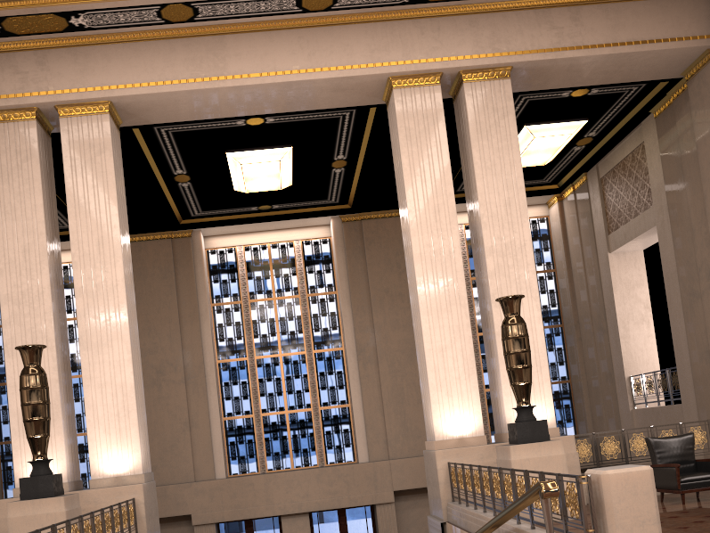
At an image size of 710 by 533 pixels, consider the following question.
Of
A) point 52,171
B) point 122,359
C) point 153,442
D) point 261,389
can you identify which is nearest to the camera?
point 122,359

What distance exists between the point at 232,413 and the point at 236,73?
8.78m

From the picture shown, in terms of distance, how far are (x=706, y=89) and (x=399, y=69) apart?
469 cm

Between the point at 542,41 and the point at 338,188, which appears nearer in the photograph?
the point at 542,41

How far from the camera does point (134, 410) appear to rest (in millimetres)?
10523

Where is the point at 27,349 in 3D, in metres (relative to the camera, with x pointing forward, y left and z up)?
(9.25, 3.93, -0.99)

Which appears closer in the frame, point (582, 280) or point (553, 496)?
point (553, 496)

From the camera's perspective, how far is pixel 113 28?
11.4m

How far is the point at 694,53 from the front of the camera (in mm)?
12404

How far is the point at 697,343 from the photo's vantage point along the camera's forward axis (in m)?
13.2

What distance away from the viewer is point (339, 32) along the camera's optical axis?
38.7ft

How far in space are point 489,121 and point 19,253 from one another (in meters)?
6.93

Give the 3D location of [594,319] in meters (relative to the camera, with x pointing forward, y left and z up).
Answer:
(17.42, -5.25, -1.18)

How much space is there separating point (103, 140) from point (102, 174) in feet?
1.60

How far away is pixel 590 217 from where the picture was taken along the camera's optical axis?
17395 millimetres

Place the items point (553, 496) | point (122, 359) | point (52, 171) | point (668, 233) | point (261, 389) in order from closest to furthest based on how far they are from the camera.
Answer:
point (553, 496), point (122, 359), point (52, 171), point (668, 233), point (261, 389)

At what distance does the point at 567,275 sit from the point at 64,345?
11.7m

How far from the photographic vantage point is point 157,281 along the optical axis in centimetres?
1768

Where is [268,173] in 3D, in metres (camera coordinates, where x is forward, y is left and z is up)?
(14.96, 1.61, 1.70)

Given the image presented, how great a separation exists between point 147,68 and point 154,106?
56 cm

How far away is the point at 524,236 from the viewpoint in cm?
1152

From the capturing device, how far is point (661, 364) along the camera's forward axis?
18.9 m

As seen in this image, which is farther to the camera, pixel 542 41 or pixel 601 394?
pixel 601 394
